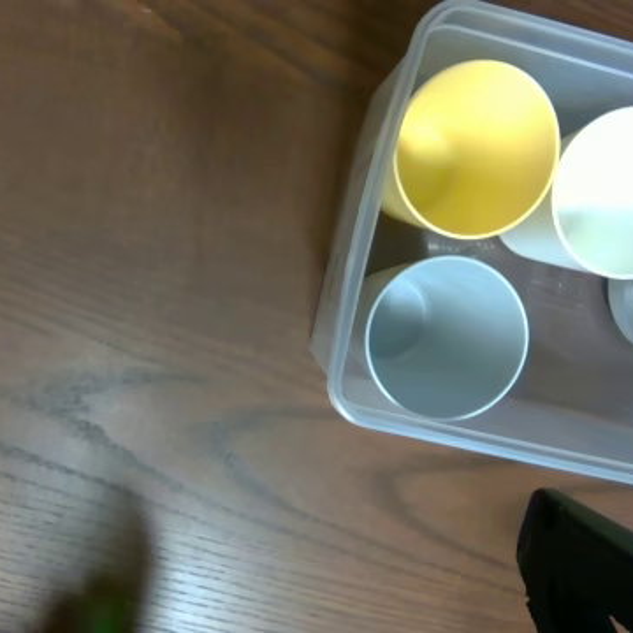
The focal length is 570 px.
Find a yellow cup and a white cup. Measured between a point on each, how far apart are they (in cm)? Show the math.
Yellow cup: at (475, 160), depth ~ 30.3 cm
White cup: at (440, 331), depth ~ 32.5 cm
Gap in the image plane ~ 9.2 cm
Depth gap = 32.5 - 30.3 = 2.2 cm
Straight-line distance = sqrt(gap in the image plane**2 + depth gap**2) = sqrt(9.2**2 + 2.2**2) = 9.5 cm
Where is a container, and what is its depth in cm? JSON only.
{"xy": [600, 415], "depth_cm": 36.4}
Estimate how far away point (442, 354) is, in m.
0.313
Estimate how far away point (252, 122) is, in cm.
32.6
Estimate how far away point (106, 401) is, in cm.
33.7
